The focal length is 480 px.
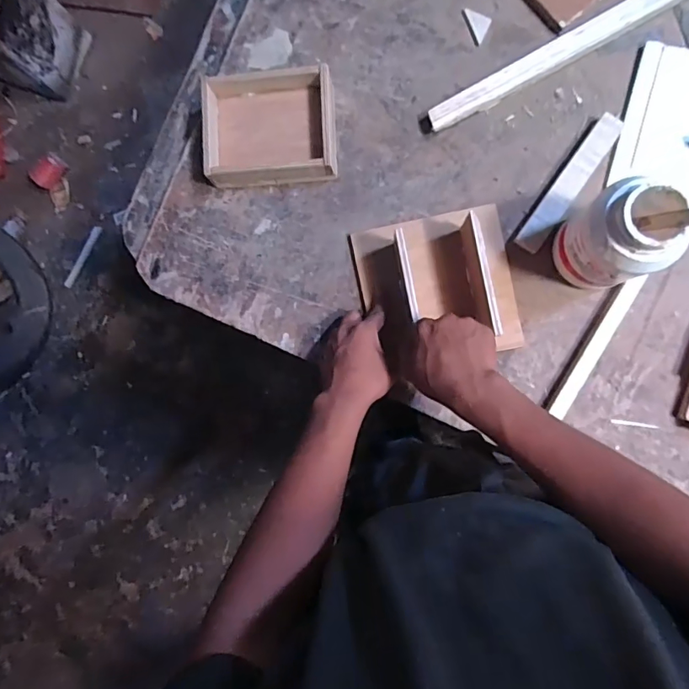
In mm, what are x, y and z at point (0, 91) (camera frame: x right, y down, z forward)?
(-1089, -802, 1525)

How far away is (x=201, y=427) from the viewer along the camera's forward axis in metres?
1.530

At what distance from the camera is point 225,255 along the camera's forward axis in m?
0.646

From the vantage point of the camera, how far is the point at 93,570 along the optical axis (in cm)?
156.2

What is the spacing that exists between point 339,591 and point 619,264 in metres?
0.397

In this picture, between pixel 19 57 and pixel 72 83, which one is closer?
pixel 19 57

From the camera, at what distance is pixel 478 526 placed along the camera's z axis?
34.0 centimetres

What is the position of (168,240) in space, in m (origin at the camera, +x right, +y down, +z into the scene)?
(-0.242, -0.143, 0.656)

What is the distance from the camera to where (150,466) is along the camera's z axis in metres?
1.546

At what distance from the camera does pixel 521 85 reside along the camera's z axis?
0.586 meters

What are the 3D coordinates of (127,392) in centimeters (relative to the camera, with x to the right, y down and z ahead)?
(-70.4, 15.7, 155.9)

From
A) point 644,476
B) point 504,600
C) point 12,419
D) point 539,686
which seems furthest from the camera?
point 12,419

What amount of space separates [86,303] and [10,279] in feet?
0.754

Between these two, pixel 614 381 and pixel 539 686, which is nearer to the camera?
pixel 539 686

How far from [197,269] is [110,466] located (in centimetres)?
116.3

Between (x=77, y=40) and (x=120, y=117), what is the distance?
0.834ft

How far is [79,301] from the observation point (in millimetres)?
1559

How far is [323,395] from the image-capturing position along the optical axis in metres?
0.509

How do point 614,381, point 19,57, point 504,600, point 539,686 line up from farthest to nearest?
point 19,57 → point 614,381 → point 504,600 → point 539,686

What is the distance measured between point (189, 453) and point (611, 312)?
52.22 inches

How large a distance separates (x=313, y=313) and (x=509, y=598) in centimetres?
42.9

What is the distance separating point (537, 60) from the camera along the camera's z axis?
0.579m

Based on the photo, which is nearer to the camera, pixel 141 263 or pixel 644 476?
pixel 644 476
